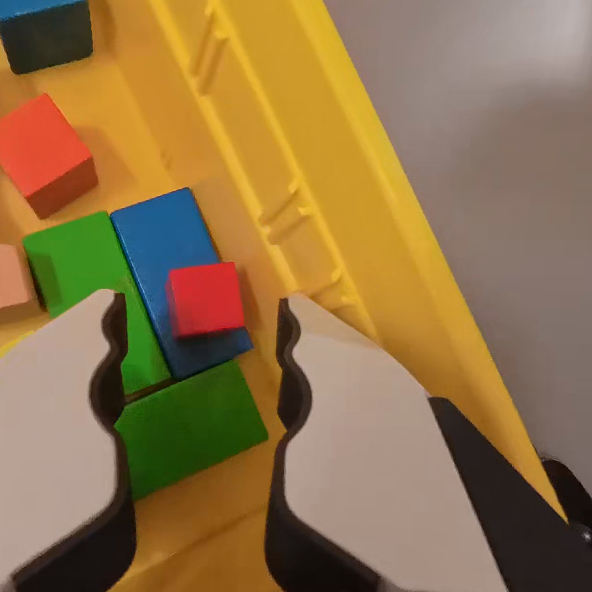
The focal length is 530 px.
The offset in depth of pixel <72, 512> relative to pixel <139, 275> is -0.106 m.
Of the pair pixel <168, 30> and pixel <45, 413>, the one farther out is pixel <168, 30>.
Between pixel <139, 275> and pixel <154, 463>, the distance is 0.062 m.
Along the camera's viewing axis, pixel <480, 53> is 0.251 m out.
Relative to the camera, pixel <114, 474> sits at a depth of 0.072 m.
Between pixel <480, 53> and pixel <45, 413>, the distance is 0.239 m.
